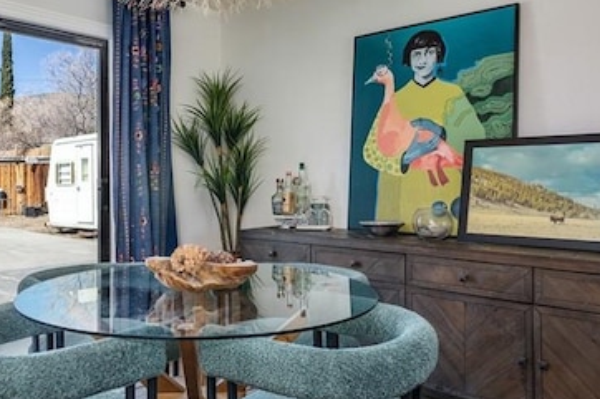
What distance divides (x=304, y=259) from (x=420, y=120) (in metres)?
1.00

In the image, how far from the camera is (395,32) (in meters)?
3.10

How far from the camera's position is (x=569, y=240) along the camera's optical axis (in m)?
2.49

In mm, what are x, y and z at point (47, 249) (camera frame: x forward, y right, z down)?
(3056, -1558, 309)

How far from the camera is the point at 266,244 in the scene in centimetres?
322

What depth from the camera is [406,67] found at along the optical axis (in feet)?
10.0

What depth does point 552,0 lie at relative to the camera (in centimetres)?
264

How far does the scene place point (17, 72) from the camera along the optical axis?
284cm

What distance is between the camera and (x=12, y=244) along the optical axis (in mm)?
2861

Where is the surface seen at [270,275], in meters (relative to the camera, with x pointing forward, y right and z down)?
(2.18, -0.13, 0.31)

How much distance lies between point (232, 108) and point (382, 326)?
2.48 meters

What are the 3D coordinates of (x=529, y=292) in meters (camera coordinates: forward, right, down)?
(2.36, 0.93, 0.38)

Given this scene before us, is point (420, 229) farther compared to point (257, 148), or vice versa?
point (257, 148)

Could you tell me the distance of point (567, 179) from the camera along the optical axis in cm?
254

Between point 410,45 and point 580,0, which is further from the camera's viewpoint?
point 410,45

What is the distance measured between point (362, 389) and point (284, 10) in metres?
2.97

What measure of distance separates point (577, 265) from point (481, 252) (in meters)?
0.36

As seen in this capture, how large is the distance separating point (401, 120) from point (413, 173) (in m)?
0.31

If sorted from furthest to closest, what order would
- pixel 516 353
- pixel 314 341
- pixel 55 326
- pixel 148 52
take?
pixel 148 52, pixel 516 353, pixel 314 341, pixel 55 326

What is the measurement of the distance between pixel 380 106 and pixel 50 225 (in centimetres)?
211

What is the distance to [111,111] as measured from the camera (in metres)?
3.25

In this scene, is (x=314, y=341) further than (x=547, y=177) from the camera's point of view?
No

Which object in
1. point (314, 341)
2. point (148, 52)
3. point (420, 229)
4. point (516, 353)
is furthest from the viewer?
point (148, 52)
